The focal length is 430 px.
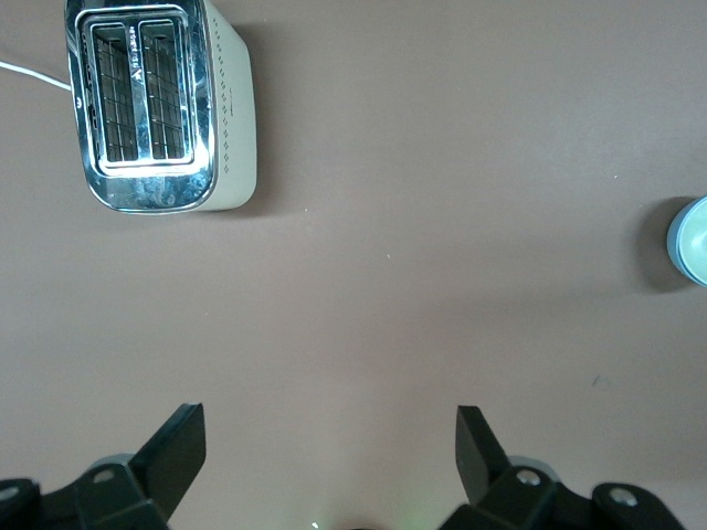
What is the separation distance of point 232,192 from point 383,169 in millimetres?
217

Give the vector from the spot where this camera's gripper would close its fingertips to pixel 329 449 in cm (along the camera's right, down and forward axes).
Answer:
(-3.4, 22.9, 52.5)

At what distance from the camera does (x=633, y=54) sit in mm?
574

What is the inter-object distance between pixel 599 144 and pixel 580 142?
0.026 meters

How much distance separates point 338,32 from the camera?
592 millimetres

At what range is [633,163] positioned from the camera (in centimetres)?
59.5

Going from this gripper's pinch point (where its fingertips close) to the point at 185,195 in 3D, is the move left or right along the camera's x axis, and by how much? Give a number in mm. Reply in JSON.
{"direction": "left", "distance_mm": 177}

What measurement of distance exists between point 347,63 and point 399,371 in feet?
1.504

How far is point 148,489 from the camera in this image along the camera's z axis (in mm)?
114

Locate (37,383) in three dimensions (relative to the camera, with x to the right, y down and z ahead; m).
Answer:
(-0.529, 0.189, 0.702)

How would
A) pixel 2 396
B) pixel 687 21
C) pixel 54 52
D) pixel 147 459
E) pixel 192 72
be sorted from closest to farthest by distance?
pixel 147 459, pixel 192 72, pixel 687 21, pixel 54 52, pixel 2 396

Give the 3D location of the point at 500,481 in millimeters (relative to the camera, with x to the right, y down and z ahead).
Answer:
(36, 54, 107)

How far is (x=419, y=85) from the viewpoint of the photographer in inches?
23.49

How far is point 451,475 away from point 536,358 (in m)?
0.233

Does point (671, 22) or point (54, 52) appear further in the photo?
point (54, 52)

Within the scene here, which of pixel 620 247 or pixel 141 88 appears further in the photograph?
pixel 620 247

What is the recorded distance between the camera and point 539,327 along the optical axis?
63.9 cm

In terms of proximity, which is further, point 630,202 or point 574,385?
point 574,385

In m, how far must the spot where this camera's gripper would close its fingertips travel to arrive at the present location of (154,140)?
0.424

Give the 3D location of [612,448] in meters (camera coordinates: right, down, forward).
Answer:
(0.398, 0.279, 0.661)

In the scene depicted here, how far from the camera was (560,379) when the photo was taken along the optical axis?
0.649 m

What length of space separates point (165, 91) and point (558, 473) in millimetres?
772

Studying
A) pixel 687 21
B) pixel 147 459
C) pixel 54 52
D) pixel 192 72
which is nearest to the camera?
pixel 147 459

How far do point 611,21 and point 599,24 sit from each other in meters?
0.016

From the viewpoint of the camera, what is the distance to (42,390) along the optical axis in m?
0.703

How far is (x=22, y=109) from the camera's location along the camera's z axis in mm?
634

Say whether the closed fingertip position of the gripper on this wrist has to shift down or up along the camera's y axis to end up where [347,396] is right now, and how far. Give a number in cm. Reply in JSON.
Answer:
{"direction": "down", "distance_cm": 13.8}
